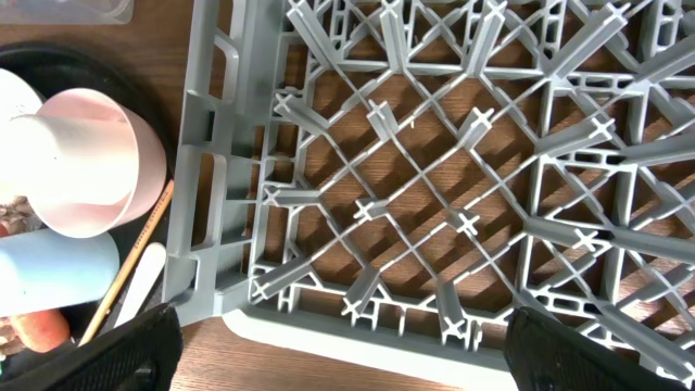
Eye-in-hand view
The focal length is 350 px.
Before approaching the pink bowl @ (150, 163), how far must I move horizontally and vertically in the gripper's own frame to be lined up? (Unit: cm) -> left 16.1 centimetres; down 2.5 centimetres
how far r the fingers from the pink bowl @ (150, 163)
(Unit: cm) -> 25.8 centimetres
